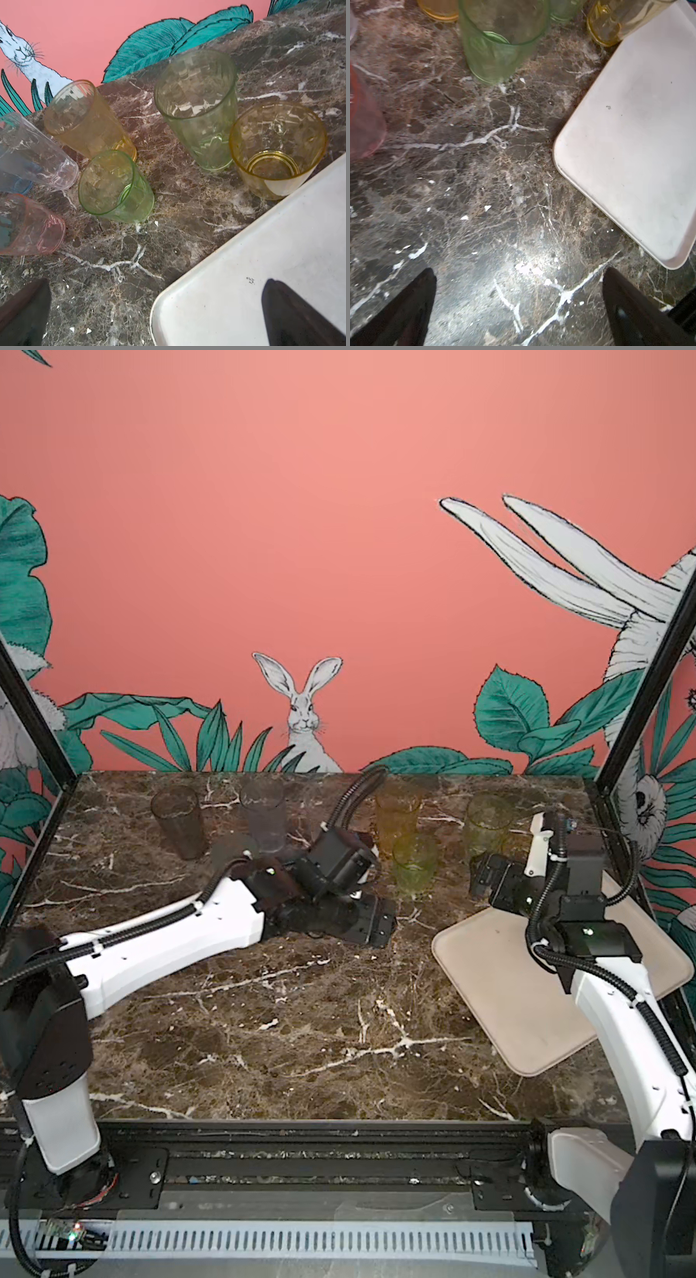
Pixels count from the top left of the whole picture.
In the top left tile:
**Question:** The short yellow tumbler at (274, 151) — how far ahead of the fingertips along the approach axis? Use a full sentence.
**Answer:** Measured along the approach axis, the fingertips are short of the short yellow tumbler at (274, 151) by 8.1 inches.

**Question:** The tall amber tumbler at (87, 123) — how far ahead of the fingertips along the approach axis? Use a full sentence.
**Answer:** Measured along the approach axis, the fingertips are short of the tall amber tumbler at (87, 123) by 8.1 inches.

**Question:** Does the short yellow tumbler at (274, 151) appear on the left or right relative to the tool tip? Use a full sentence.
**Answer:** Aligning the TCP with the short yellow tumbler at (274, 151) requires a shift to the right.

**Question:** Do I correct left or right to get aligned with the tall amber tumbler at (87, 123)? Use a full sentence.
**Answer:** With the gripper as reference, the tall amber tumbler at (87, 123) sits to the left.

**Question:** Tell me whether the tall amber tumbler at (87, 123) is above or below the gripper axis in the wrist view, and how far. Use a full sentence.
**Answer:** The vertical component of the tall amber tumbler at (87, 123)'s offset from the gripper axis, in the wrist image, is 0.3 inches up.

